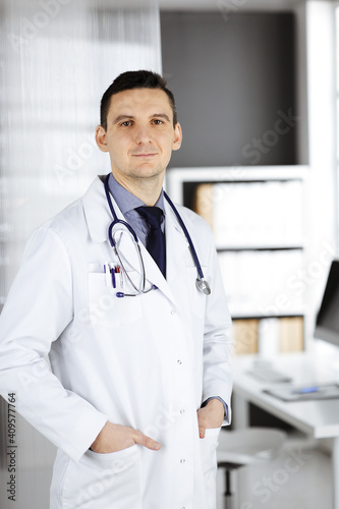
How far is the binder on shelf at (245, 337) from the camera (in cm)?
396.7
